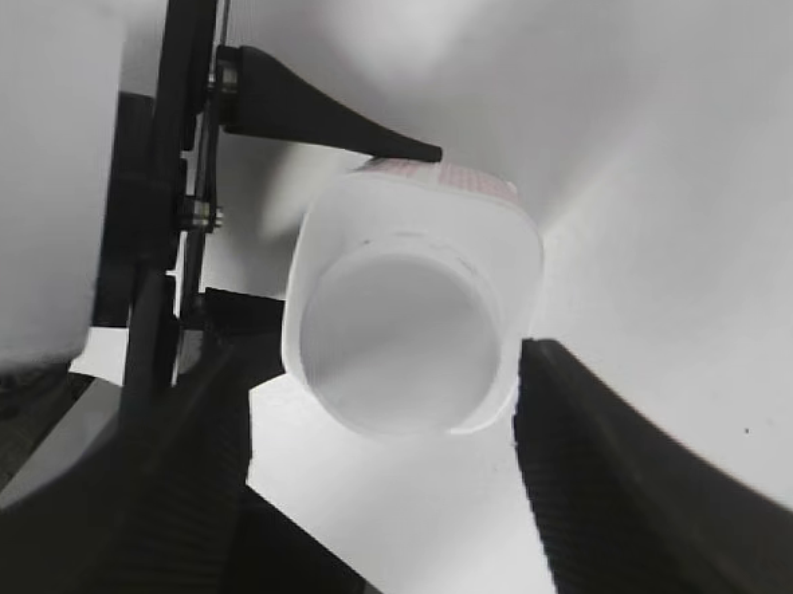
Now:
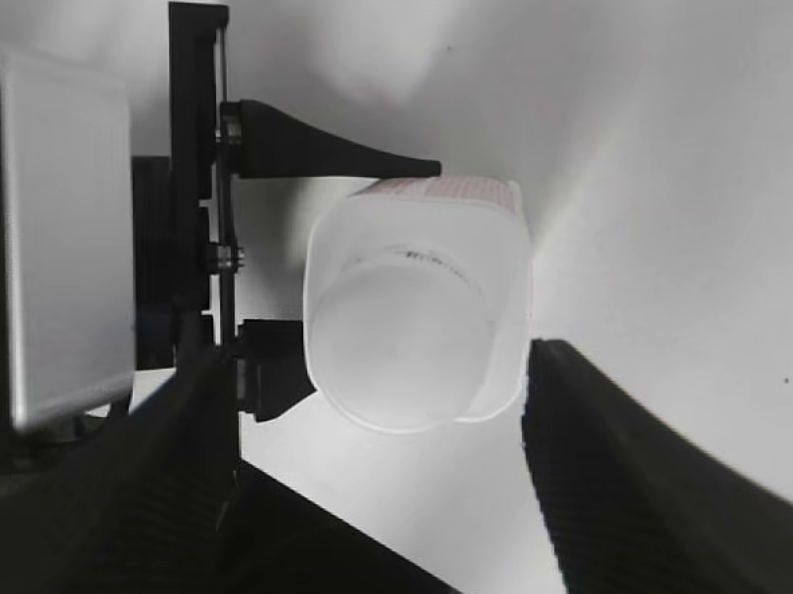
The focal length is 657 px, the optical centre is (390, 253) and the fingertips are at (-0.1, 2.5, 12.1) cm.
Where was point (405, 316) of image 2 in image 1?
[406, 316]
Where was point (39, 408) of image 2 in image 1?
out of view
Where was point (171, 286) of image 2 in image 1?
[138, 238]
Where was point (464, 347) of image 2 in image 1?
[468, 358]
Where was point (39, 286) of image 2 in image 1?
out of view
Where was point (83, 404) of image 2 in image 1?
[23, 364]
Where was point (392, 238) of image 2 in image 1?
[400, 225]
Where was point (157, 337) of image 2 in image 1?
[116, 295]
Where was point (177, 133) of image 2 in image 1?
[165, 73]
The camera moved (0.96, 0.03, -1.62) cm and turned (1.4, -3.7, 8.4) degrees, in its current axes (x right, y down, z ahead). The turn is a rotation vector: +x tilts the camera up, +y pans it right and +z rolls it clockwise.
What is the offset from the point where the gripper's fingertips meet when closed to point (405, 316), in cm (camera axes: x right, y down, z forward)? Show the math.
Same point in image 1: (406, 316)
Lens distortion: small
Without the rotation = (406, 316) rotated by (-1.4, 3.7, -8.4) degrees = (459, 326)
Shift in x = 459 - 405 = 54 px
Pixels from centre = 459 - 390 = 69 px
Depth = (focal length · move right - pixels from centre · move ahead) / shift = (657 · 0.96 - 69 · (-1.62)) / 54 = (630.72 - (-111.78)) / 54 = 742.5 / 54 = 13.8 cm
Right of the camera = (x - centre x) · depth / focal length = (405 - 390) · 13.8 / 657 = 0.3 cm
Down from the camera = (y - centre y) · depth / focal length = (316 - 253) · 13.8 / 657 = 1.3 cm
From the fingertips = (right, down, depth) - fingertips = (0.3, 1.3, 13.8) - (-0.1, 2.5, 12.1) = (0.4, -1.2, 1.7) cm
Between the fingers? no
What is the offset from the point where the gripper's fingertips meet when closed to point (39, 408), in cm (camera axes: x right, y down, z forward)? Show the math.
Same point in image 1: out of view, so can't triangulate
Estimated depth ≈ 12.7 cm
Right of the camera = (x - centre x) · depth / focal length = (39 - 390) · 12.7 / 657 = -6.8 cm
Down from the camera = (y - centre y) · depth / focal length = (408 - 253) · 12.7 / 657 = 3.0 cm
From the fingertips = (right, down, depth) - fingertips = (-6.8, 3.0, 12.7) - (-0.1, 2.5, 12.1) = (-6.7, 0.5, 0.6) cm
Between the fingers? no
